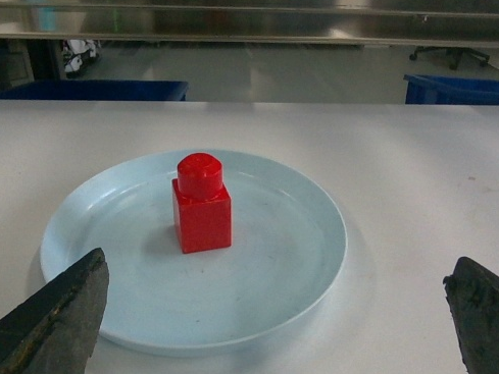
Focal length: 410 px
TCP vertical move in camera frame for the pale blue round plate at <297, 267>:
down
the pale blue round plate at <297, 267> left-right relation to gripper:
right
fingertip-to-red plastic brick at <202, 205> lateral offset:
left: 3 cm
